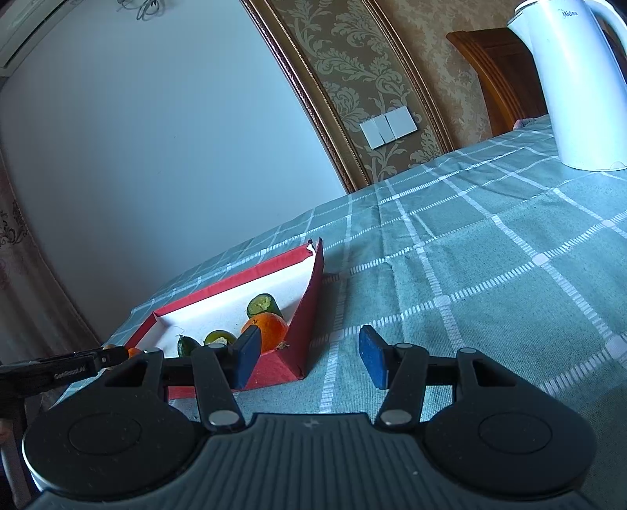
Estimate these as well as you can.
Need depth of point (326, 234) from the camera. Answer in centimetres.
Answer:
48.4 cm.
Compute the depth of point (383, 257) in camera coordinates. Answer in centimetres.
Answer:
31.6 cm.
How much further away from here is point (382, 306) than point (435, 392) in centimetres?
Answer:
10.6 cm.
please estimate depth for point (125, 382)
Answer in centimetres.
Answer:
7.0 cm.
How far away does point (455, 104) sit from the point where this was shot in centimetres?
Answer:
85.1 cm.
